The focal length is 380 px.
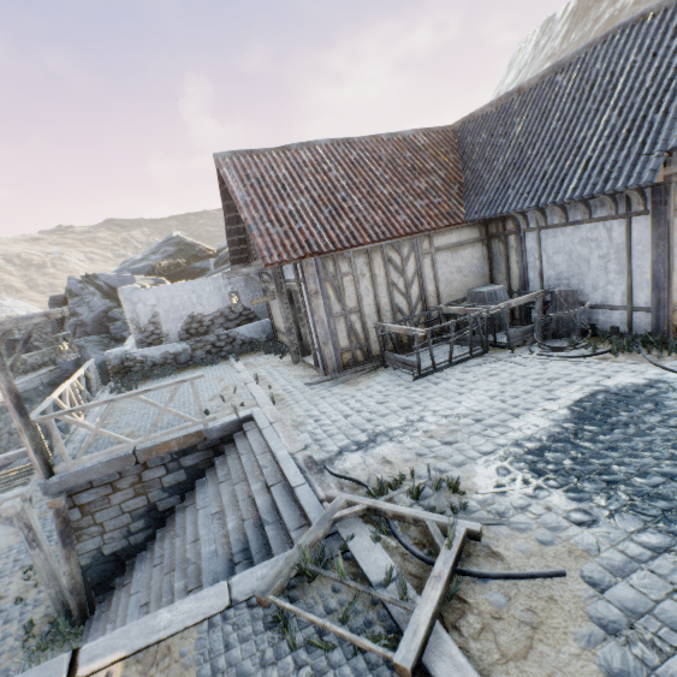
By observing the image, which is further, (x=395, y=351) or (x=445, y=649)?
(x=395, y=351)

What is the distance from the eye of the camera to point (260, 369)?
37.7 ft

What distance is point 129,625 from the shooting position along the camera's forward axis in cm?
352

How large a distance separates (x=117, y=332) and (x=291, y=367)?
1374 cm

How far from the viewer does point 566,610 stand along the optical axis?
2.93 metres

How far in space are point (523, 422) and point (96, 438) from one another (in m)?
8.79

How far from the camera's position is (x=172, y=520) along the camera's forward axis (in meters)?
7.75

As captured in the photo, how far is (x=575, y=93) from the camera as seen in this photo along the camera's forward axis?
856 cm

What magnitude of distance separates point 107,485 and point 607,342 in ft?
34.5

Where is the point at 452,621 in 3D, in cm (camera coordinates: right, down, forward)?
(90, 224, 301)

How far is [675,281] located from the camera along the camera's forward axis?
23.8ft

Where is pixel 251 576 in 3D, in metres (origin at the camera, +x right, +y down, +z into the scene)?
(-0.89, 2.43, 3.83)

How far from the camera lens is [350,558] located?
3.85m

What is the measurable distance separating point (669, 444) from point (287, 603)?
15.2 feet

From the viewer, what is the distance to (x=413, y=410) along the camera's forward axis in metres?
6.79

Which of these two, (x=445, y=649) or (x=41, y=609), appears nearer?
(x=445, y=649)

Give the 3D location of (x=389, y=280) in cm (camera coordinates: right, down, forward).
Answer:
(123, -142, 962)

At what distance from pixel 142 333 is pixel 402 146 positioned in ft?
35.8

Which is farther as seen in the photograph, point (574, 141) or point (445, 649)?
point (574, 141)

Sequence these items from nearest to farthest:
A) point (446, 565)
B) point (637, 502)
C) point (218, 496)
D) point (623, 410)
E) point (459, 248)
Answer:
point (446, 565), point (637, 502), point (623, 410), point (218, 496), point (459, 248)

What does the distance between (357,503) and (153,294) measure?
12.1 metres

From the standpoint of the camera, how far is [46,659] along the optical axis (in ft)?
22.9

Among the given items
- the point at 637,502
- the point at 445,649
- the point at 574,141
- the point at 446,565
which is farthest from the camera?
the point at 574,141
